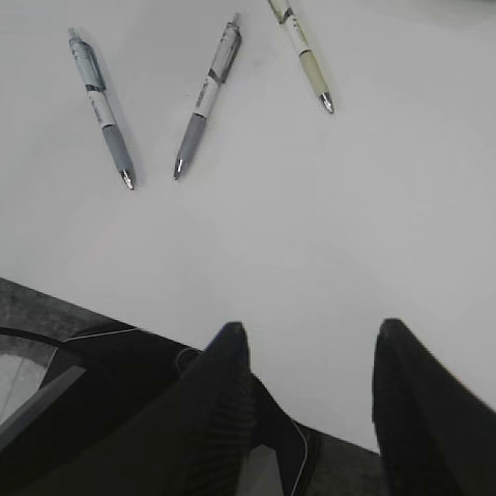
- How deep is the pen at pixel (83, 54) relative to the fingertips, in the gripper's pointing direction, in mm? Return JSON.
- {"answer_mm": 348}
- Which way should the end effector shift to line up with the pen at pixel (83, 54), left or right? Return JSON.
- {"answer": "left"}
